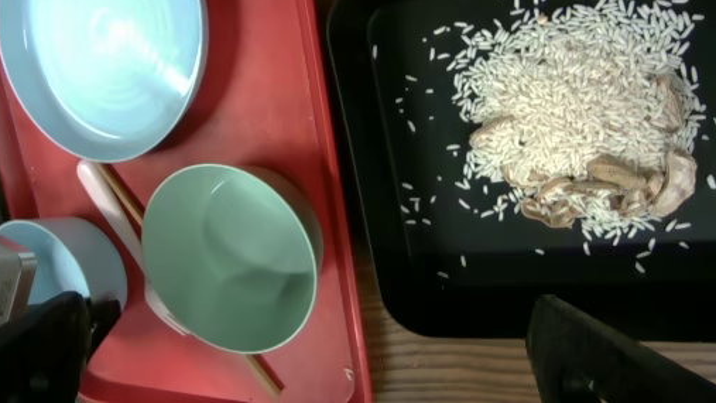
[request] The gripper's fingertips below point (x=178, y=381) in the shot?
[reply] nope
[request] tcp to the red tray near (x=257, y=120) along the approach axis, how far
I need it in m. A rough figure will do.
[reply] 0.21 metres
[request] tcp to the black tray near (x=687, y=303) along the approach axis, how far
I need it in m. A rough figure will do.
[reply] 0.10 metres
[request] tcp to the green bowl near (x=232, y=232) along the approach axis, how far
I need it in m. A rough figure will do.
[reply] 0.19 metres
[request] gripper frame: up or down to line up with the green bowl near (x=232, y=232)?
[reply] down
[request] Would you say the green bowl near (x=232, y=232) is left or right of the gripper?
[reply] left
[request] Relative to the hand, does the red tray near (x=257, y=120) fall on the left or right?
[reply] left
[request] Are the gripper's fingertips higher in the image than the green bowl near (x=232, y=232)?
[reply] nope
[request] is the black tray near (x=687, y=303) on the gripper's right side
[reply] yep
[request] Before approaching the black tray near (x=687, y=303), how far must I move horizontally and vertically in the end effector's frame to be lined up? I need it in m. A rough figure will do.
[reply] 0.18 metres right, then 0.09 metres down
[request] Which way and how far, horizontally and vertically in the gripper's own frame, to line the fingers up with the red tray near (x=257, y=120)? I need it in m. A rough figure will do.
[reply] 0.03 metres left, then 0.04 metres down
